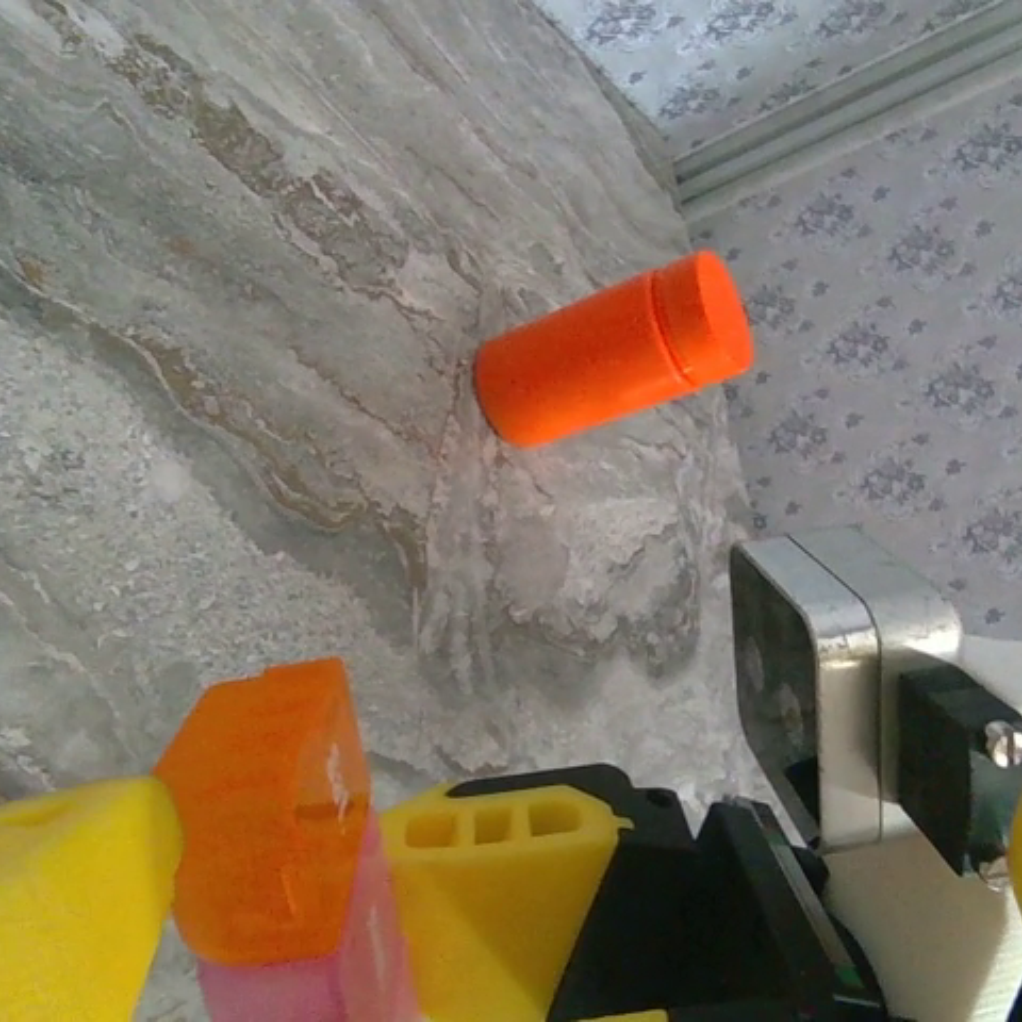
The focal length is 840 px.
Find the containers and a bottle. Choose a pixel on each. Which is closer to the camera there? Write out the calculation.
Containers: at (275, 842), depth ~ 10.6 cm
Bottle: at (614, 352), depth ~ 33.2 cm
Compare the depths: 10.6 < 33.2
Answer: containers
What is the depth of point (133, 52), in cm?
25.0
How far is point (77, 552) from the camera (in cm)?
20.1
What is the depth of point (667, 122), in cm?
68.0
